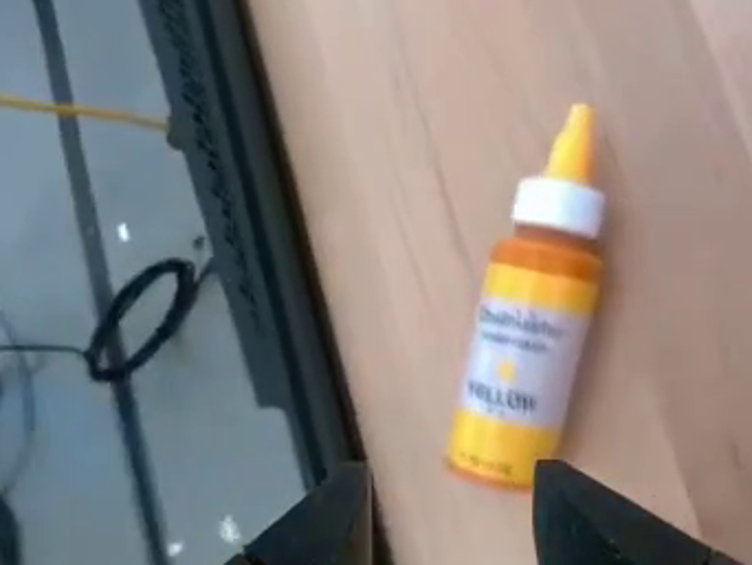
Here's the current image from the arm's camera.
the yellow squeeze bottle - width (inches): 1.3
length (the yellow squeeze bottle) (inches): 4.6
